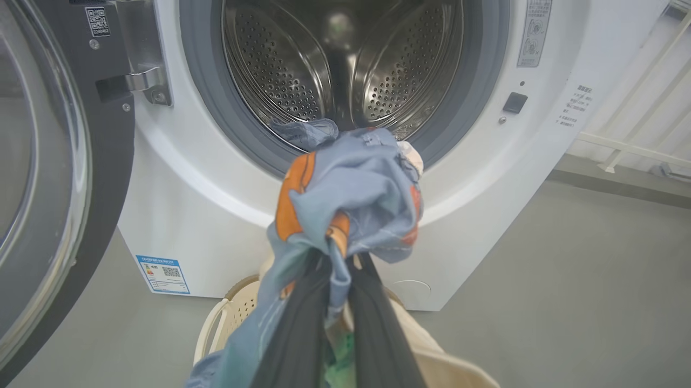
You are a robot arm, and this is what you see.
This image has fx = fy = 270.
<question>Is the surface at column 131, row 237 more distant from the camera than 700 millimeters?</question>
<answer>No.</answer>
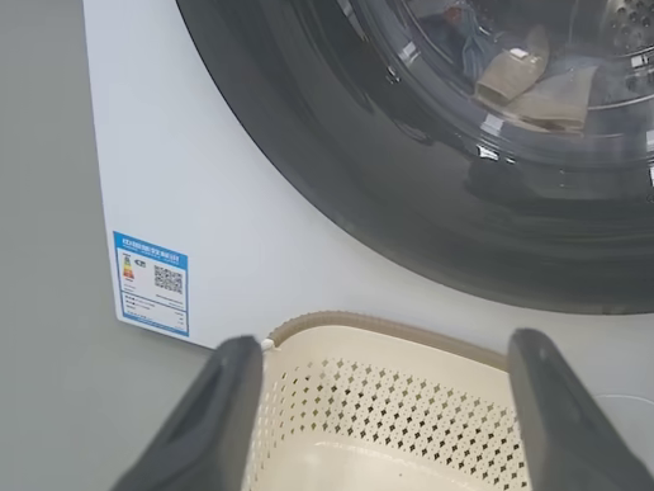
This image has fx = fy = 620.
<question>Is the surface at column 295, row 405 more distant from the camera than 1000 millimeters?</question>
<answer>No.</answer>
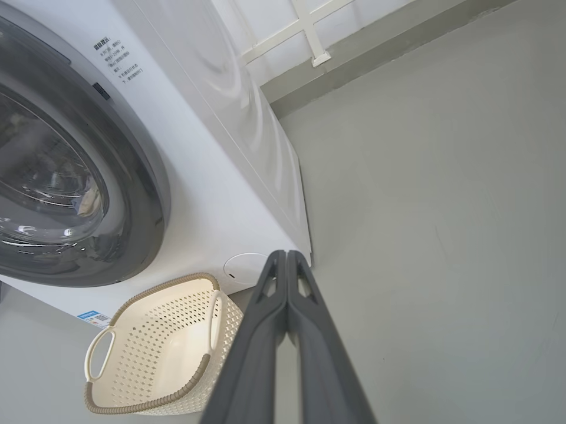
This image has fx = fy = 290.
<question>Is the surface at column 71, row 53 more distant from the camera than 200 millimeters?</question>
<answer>Yes.</answer>
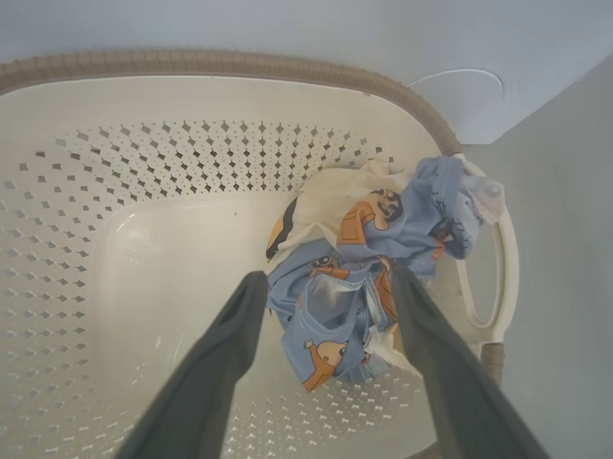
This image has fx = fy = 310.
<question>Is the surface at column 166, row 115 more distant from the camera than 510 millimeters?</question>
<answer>No.</answer>
